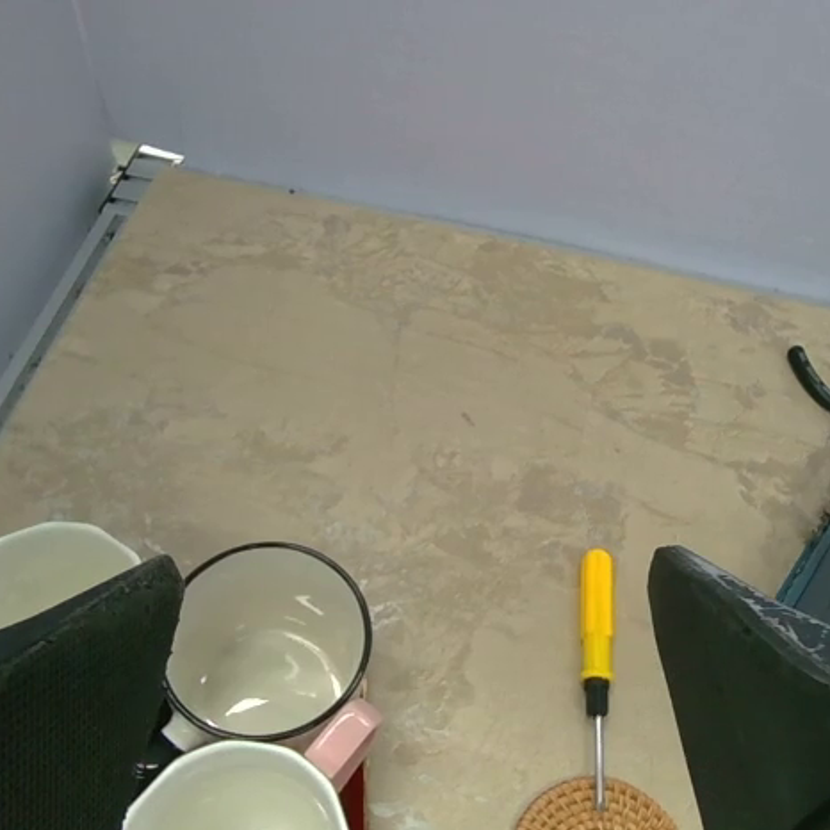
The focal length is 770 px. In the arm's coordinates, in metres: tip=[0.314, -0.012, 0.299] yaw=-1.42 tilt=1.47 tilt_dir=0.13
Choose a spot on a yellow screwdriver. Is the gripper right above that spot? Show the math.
Yellow screwdriver: at (597, 560)
Going straight down, the gripper lands at: (354, 821)
Error right in the image ≈ 0.133 m
Error up in the image ≈ 0.146 m
Image right, in the arm's axes = (cos(yaw), sin(yaw)) = (cos(-1.42), sin(-1.42)) = (0.150, -0.989)
Image up, in the arm's axes = (-sin(yaw), cos(yaw)) = (0.989, 0.150)
Move = error right · image right + error up · image up = 0.133 · (0.150, -0.989) + 0.146 · (0.989, 0.150) = (0.164, -0.110) m
Target = tip + move = (0.314, -0.012) + (0.164, -0.110) = (0.478, -0.122) m
Length of the move = √(0.164² + (-0.110)²) = 0.197 m
Lined up (within 0.02 m)? 0.197 ≥ 0.02, so no
